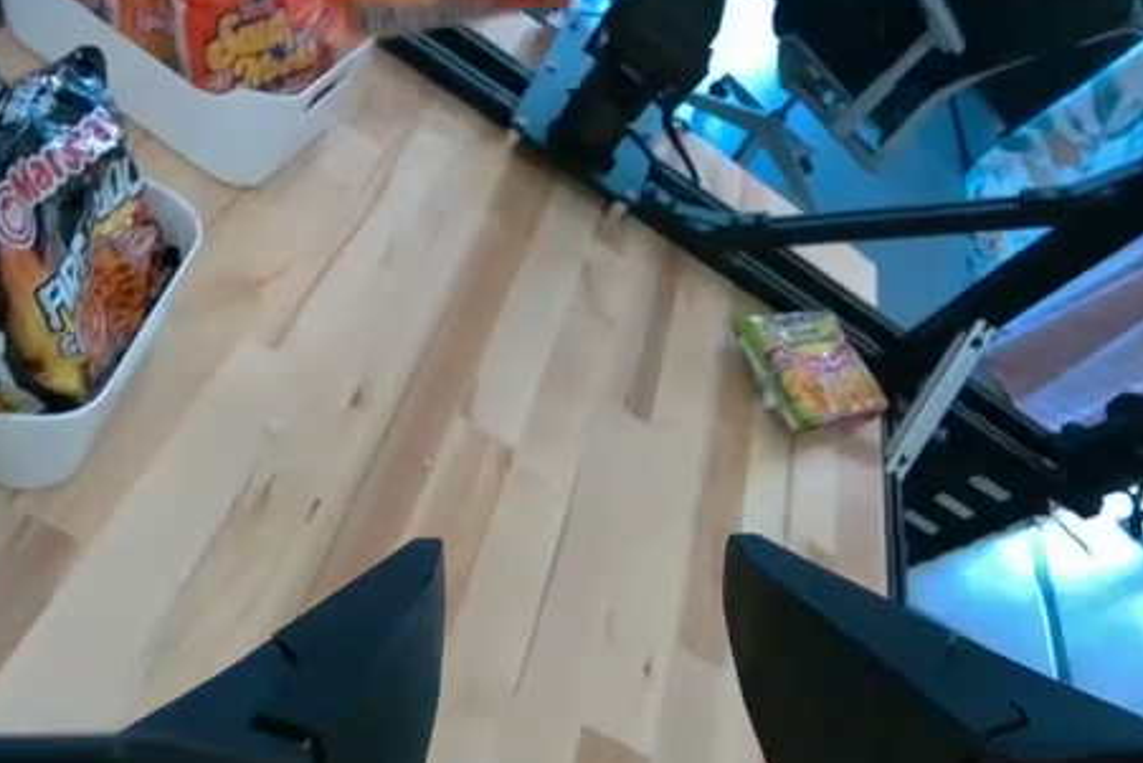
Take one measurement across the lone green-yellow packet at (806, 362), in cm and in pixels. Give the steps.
Real size ≈ 10.8 cm
Endpoints: (781, 311), (837, 423)
Size in the image = √((837 - 781)² + (423 - 311)²) = 125 px
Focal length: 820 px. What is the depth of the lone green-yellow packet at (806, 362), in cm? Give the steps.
Distance from the camera = focal length · real size / size in the image = 820 · 10.8 / 125 = 70.8 cm
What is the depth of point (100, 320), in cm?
35.2
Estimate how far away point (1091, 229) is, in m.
0.638
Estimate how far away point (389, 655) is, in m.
0.075
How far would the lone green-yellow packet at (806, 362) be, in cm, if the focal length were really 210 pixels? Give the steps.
Distance from the camera = focal length · real size / size in the image = 210 · 10.8 / 125 = 18.1 cm
